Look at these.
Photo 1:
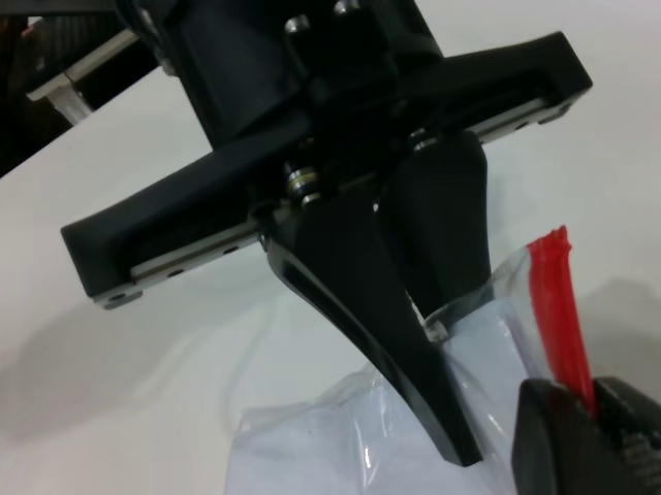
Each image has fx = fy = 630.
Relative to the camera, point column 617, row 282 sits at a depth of 272 mm.
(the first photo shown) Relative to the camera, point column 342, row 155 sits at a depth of 158 mm.
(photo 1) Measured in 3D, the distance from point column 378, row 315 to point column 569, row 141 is 235 mm.
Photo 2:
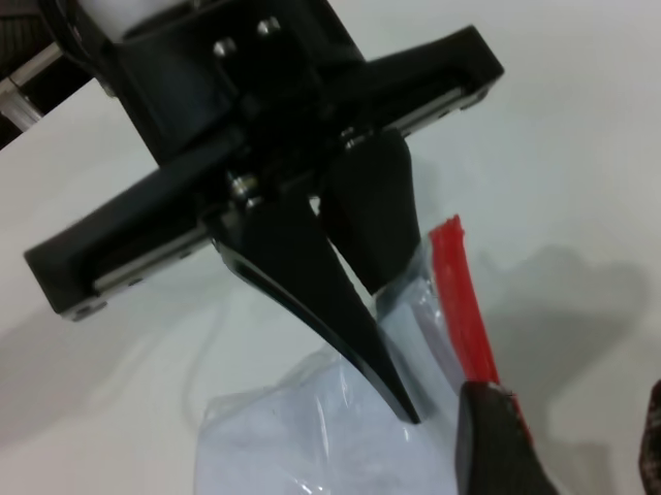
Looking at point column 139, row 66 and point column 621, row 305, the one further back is point column 621, row 305.
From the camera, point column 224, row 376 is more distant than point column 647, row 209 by 62 mm.
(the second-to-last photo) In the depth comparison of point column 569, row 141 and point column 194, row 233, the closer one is point column 194, row 233.
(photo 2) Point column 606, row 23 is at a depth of 359 mm.
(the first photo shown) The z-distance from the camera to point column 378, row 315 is 144 mm.
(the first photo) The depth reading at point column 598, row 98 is 343 mm.
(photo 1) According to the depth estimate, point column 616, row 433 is 115 mm from the camera.
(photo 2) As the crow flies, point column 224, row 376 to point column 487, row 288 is 148 mm.
